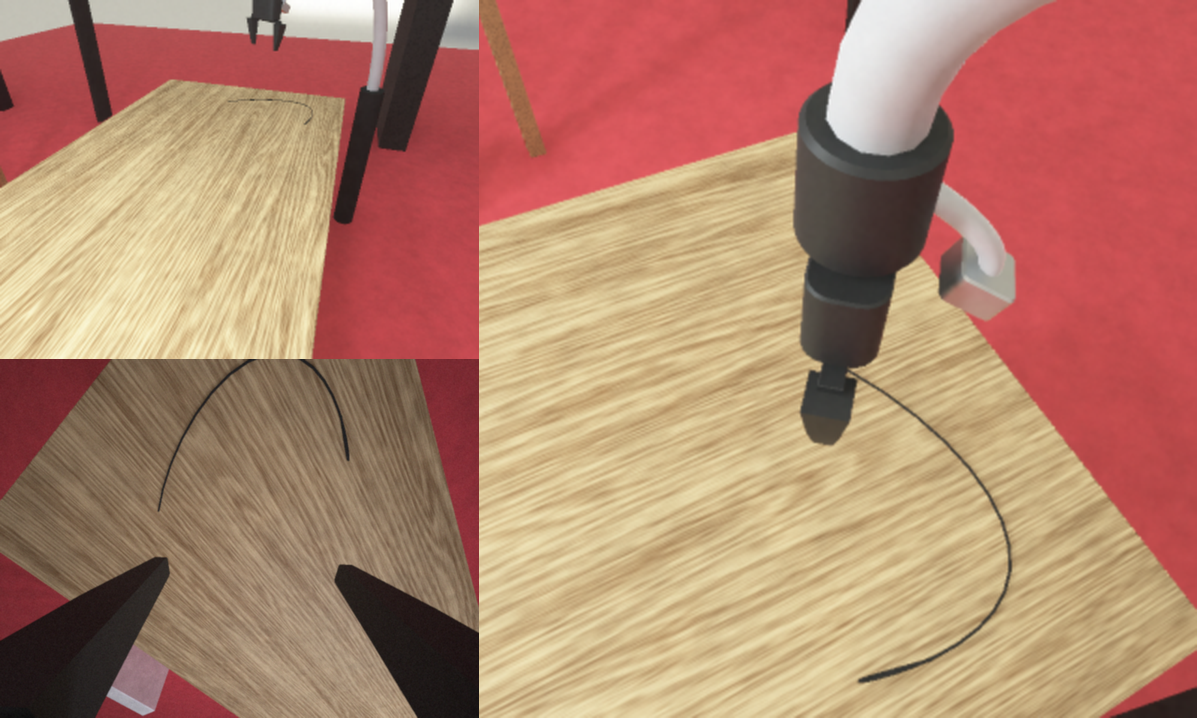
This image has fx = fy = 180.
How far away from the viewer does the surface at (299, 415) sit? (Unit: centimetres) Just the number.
24.8
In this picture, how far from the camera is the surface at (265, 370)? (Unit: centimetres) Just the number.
22.9
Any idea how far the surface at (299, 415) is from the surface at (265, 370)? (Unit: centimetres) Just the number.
6.9
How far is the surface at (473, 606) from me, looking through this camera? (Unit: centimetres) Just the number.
38.6
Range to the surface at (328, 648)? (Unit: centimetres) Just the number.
45.2
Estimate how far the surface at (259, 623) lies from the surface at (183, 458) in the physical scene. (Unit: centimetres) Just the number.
37.0
